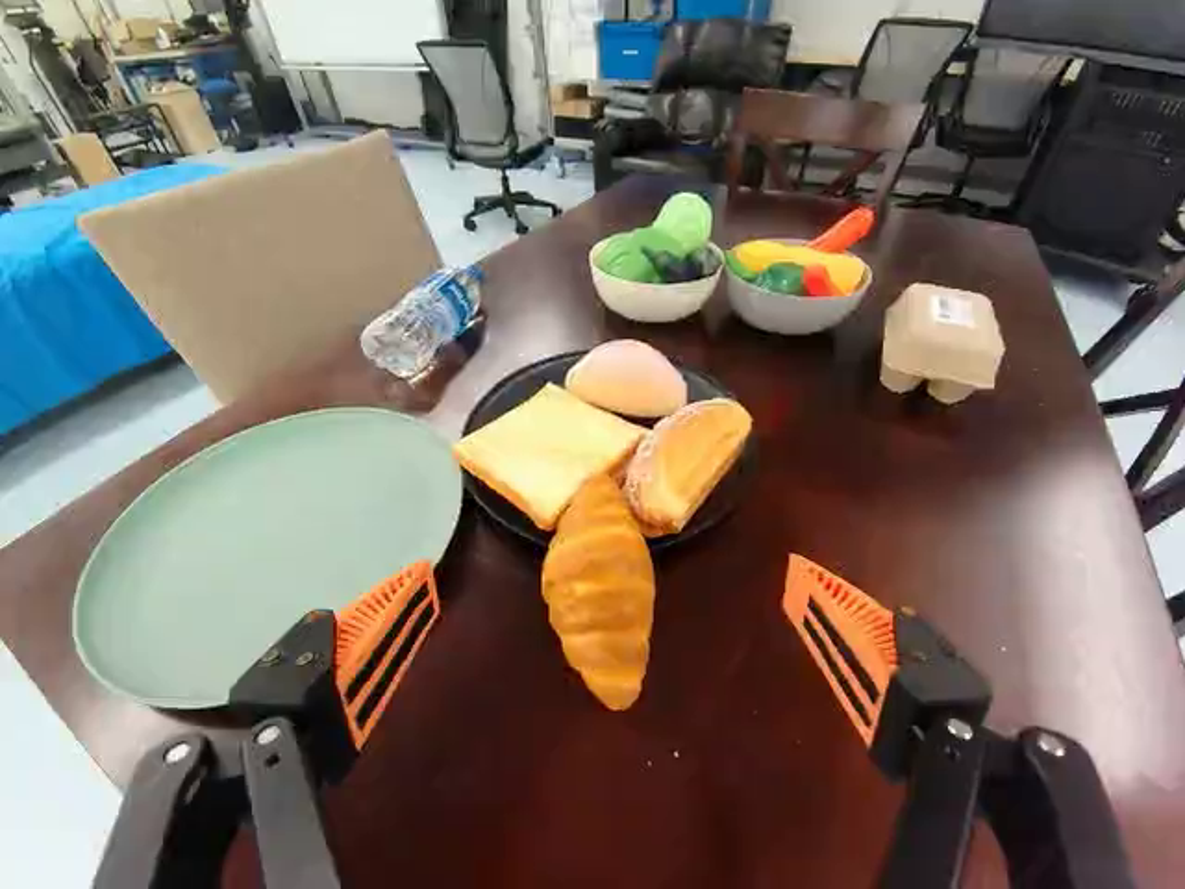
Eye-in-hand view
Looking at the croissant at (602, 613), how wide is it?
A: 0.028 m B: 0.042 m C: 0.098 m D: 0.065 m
D

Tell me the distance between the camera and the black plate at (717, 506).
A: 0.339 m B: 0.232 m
A

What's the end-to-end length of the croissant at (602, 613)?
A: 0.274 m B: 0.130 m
B

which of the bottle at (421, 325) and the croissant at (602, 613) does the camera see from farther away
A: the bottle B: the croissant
A

